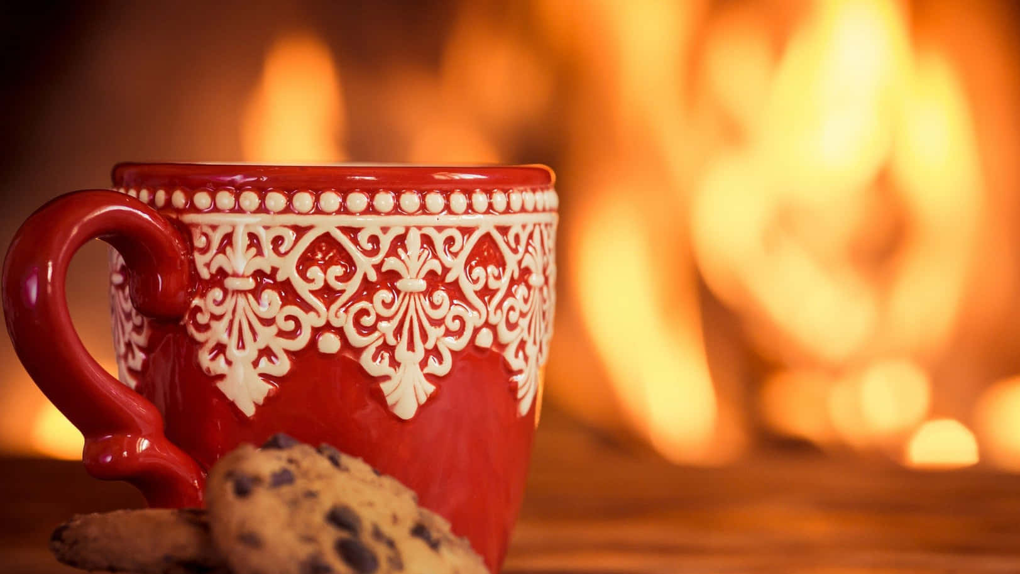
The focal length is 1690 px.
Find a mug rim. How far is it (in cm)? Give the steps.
Location: (332, 176)
Endpoints: (115, 173), (553, 176)
Size in the image = sqrt((553 - 115)**2 + (176 - 173)**2) = 438 px
Real size ~ 8.8 cm
Distance = focal length * real size / size in the image = 1690 * 8.8 / 438 = 34.0 cm
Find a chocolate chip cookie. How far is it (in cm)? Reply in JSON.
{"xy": [347, 553], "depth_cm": 30.9}
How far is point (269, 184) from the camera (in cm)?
33.8
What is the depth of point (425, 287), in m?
0.345
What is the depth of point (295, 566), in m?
0.303
